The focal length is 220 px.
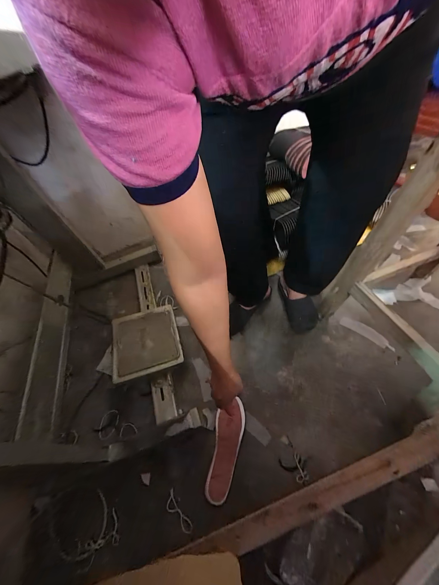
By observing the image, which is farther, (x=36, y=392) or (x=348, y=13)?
(x=36, y=392)

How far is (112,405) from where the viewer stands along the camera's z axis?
0.736 metres

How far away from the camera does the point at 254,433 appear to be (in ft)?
1.998

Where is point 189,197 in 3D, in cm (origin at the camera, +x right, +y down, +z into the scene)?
(-3.5, -11.1, 25.5)

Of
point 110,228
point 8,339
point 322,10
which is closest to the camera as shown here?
point 322,10

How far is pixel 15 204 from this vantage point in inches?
27.27

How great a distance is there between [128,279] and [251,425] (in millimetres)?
837

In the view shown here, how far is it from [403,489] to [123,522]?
697 mm

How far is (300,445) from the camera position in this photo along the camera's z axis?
58.4 centimetres

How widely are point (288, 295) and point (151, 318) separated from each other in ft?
1.701

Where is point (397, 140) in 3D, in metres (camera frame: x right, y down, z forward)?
(0.327, -0.279, 0.402)

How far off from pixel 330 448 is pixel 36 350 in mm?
839

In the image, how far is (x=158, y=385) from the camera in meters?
0.718

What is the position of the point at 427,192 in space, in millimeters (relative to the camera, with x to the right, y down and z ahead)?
(322, -154, 338)

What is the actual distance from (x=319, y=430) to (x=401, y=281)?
612 mm

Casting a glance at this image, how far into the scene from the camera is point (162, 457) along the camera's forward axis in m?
0.617

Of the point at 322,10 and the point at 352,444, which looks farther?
the point at 352,444

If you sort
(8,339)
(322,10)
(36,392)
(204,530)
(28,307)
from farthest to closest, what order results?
(28,307), (8,339), (36,392), (204,530), (322,10)

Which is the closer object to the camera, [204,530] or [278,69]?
[278,69]

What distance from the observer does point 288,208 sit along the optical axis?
922 millimetres

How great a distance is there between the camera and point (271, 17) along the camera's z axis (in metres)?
0.147

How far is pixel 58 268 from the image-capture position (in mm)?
897

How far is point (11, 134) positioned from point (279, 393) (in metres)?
1.150
